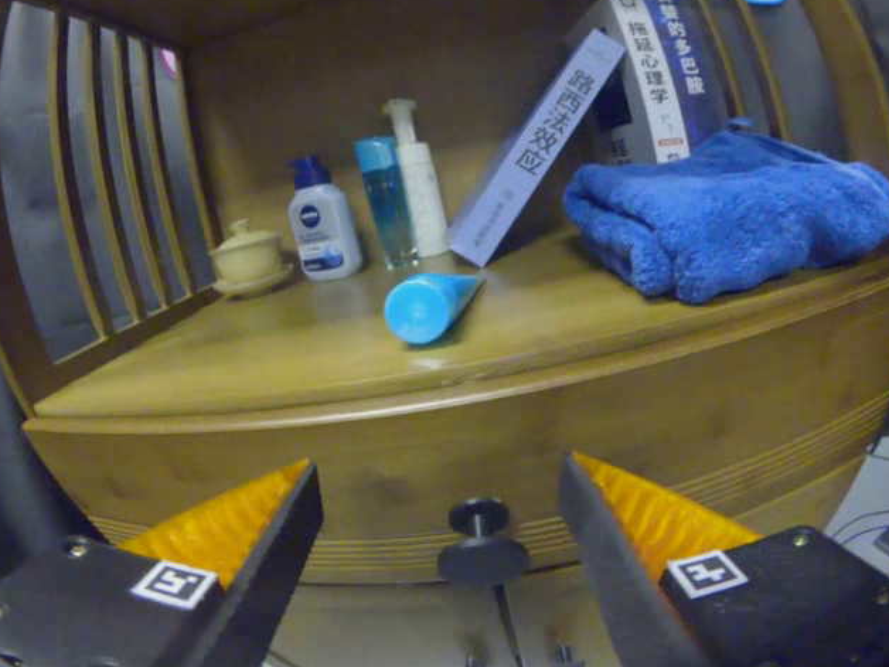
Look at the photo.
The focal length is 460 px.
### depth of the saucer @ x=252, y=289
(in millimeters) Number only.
440

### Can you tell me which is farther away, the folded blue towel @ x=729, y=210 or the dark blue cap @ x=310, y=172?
dark blue cap

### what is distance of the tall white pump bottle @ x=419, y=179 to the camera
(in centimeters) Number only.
44.7

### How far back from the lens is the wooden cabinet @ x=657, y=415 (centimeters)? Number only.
17.9

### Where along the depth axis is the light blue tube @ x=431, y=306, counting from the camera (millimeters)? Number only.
208

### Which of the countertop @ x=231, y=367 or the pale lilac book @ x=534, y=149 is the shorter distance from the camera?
countertop

